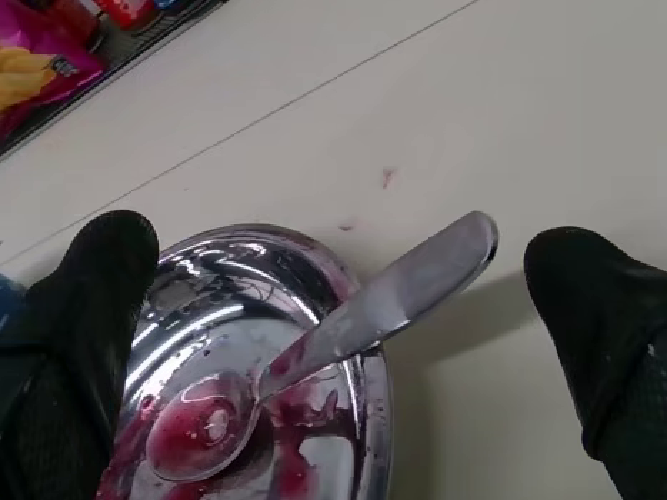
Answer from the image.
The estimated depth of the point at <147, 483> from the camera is 6.5 inches.
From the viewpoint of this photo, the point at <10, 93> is 17.0 inches away.
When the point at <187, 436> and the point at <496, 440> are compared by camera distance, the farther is the point at <187, 436>.
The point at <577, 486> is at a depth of 4.2 inches.
